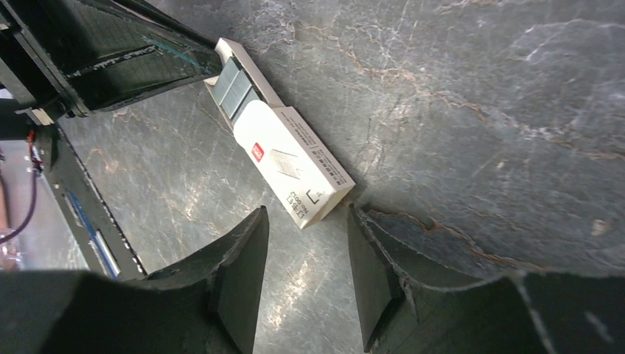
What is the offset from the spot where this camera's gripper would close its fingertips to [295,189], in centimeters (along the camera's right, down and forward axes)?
(-0.5, -1.2, 0.1)

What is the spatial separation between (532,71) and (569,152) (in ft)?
0.094

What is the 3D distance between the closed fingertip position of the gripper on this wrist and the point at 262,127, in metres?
0.049

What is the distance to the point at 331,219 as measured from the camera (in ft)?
0.532

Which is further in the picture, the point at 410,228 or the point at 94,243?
the point at 94,243

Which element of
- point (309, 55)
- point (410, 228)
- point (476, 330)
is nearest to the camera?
point (476, 330)

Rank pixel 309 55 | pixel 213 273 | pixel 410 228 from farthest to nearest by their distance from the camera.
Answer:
pixel 309 55, pixel 410 228, pixel 213 273

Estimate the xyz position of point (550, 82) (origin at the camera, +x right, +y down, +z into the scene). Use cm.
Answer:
(7.6, -3.0, 10.1)

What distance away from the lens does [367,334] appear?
0.330 ft

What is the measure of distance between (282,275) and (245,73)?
11.8 cm

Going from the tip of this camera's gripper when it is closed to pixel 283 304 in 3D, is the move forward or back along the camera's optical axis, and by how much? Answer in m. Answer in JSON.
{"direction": "forward", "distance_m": 0.044}

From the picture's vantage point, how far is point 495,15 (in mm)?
108

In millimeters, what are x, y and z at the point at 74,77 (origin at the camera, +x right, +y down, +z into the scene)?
(-127, -54, 170)

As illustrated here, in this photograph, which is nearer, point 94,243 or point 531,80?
point 531,80

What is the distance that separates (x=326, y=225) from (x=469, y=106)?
8.6 centimetres

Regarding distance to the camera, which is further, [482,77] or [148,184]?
[148,184]

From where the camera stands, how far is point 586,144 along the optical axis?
0.319ft

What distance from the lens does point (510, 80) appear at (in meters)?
0.108

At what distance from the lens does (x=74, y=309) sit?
0.033 meters

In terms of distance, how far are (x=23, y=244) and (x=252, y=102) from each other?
827 mm

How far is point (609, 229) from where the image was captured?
0.317 ft

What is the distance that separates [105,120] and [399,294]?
36.8cm

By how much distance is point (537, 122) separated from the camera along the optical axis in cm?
10.4

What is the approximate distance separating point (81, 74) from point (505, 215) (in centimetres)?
21.3

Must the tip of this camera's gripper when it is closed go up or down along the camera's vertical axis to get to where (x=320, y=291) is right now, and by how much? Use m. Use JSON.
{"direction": "down", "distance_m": 0.045}

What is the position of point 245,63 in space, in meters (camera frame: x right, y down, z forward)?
(-0.036, -0.064, 0.176)

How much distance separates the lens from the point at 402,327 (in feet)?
0.207
